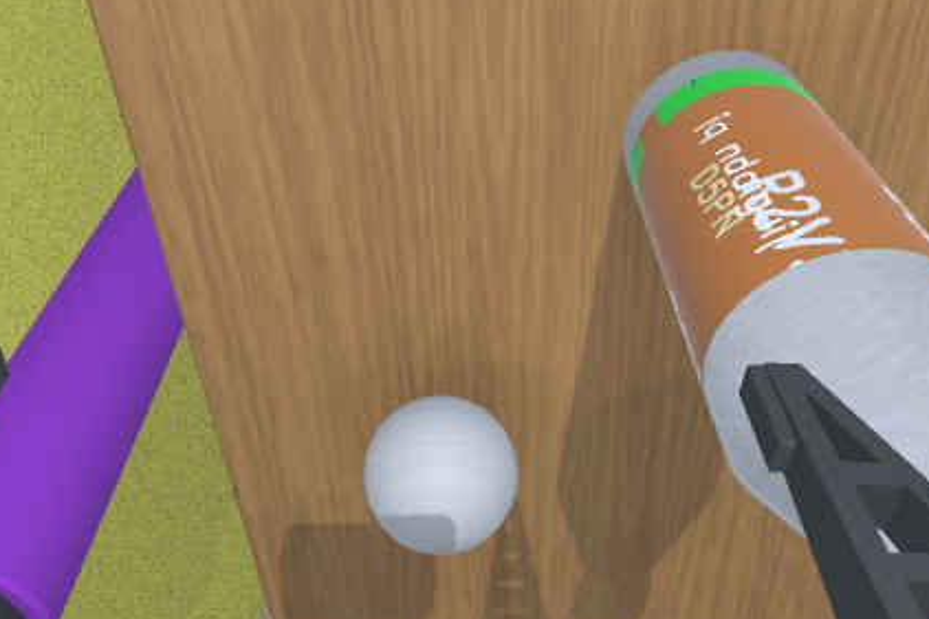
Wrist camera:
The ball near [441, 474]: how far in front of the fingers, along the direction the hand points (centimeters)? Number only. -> 12.3
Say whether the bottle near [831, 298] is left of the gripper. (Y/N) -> N.
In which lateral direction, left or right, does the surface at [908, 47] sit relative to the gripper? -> right
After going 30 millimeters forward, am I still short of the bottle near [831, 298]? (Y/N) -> Y.
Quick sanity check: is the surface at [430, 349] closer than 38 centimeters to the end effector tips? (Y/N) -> Y.
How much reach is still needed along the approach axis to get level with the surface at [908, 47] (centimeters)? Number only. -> 17.7
